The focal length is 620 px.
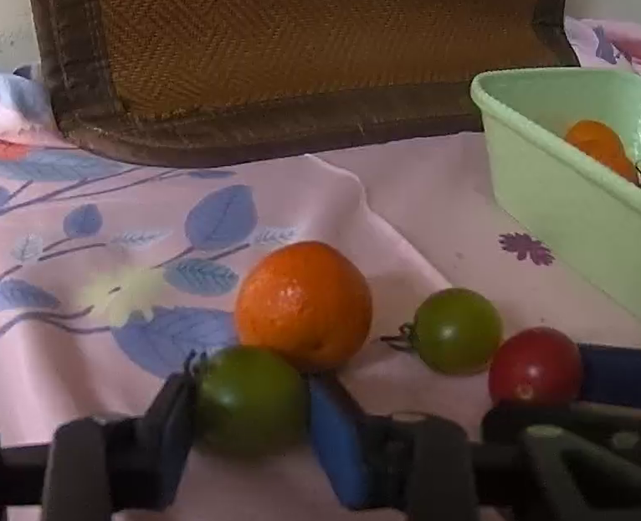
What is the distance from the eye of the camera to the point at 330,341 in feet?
0.556

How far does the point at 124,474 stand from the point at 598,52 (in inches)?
20.10

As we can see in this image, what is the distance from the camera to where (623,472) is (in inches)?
3.29

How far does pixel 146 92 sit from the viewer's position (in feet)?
1.083

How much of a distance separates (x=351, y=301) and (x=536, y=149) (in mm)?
118

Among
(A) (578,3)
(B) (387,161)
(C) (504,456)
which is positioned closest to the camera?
(C) (504,456)

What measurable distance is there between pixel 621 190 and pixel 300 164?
0.149 m

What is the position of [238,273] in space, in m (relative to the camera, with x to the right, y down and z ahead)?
(-0.029, 0.005, 0.220)

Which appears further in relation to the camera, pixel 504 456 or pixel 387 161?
pixel 387 161

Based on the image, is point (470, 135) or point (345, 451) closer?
point (345, 451)

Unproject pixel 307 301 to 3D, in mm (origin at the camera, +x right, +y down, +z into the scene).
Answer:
(-3, 11, 168)

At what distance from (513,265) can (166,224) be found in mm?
141

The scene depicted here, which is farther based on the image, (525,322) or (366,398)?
(525,322)

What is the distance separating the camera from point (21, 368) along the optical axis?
16.5 centimetres

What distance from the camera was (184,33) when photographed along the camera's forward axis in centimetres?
33.4

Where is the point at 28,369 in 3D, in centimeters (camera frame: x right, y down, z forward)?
(-8.4, 3.2, 16.4)

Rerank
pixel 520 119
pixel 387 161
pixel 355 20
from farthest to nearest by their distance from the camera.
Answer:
pixel 355 20 → pixel 387 161 → pixel 520 119

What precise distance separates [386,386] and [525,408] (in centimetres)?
4.5

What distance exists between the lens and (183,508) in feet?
0.470

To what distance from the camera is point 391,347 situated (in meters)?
0.200

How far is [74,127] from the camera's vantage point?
0.978 ft

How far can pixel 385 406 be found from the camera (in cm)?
18.0

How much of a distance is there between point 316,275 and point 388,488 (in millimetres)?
76
